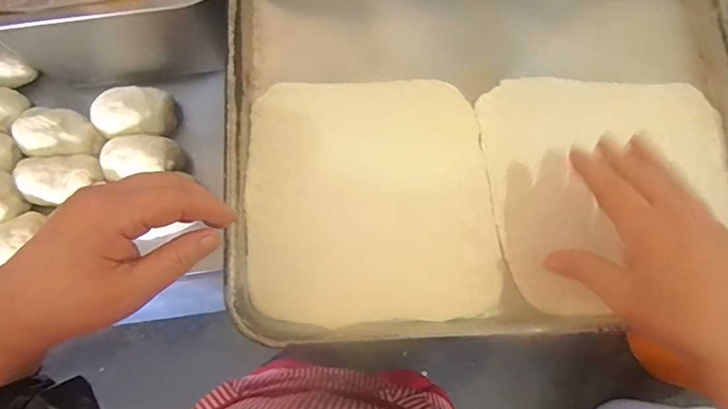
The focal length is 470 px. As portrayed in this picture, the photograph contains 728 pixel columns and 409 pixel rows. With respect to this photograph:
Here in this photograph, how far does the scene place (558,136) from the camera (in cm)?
37.6

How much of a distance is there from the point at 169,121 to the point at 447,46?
0.996 ft

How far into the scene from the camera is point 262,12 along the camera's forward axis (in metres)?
0.398

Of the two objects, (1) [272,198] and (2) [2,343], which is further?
(1) [272,198]

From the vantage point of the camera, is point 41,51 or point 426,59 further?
point 41,51

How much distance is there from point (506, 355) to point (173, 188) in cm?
118.5

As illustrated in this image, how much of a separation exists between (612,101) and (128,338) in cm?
122.2

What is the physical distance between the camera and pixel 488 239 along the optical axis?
0.352m

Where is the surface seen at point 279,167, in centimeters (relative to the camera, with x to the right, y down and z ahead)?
(-6.5, -2.8, 36.6)

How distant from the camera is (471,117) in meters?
0.380

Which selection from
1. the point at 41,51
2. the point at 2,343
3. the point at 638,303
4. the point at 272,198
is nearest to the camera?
the point at 2,343

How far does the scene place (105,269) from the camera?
0.242 meters

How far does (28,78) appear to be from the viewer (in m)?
0.529

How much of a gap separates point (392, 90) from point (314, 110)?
67 millimetres

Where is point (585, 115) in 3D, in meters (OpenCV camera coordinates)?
(0.178, -0.072, 0.379)

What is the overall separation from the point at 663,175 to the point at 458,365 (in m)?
1.108

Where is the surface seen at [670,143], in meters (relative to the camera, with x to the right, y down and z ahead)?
(0.243, -0.048, 0.375)

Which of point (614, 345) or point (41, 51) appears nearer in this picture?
point (41, 51)

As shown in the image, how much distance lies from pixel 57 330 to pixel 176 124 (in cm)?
33.1

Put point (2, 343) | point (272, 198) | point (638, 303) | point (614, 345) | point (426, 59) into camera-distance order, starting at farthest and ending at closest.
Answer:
point (614, 345) > point (426, 59) > point (272, 198) > point (638, 303) > point (2, 343)

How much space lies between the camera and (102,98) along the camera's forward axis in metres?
0.500

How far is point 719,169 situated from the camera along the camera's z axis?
0.373 metres

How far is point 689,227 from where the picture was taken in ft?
0.880
